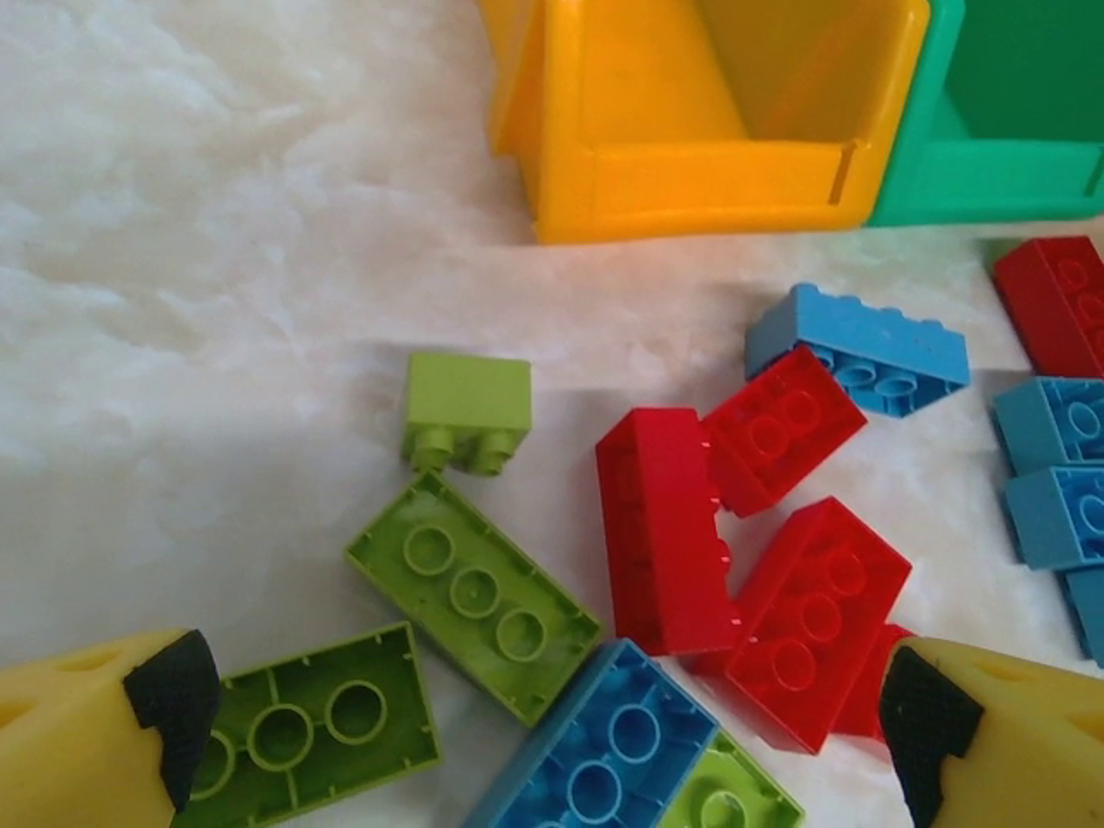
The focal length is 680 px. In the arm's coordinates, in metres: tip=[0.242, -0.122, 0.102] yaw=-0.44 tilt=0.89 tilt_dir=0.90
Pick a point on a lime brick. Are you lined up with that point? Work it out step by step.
Lime brick: at (473, 595)
Spot straight below the gripper: (446, 686)
Offset right in the image ≈ 0.004 m
Offset up in the image ≈ 0.022 m
Image right, in the arm's axes = (cos(yaw), sin(yaw)) = (cos(-0.44), sin(-0.44)) = (0.905, -0.426)
Image up, in the arm's axes = (-sin(yaw), cos(yaw)) = (0.426, 0.905)
Move = offset right × image right + offset up × image up = 0.004 × (0.905, -0.426) + 0.022 × (0.426, 0.905) = (0.013, 0.018) m
New position = tip + move = (0.242, -0.122) + (0.013, 0.018) = (0.255, -0.104) m
Length of the move = √(0.013² + 0.018²) = 0.022 m
Lined up (within 0.02 m)? 0.022 ≥ 0.02, so no
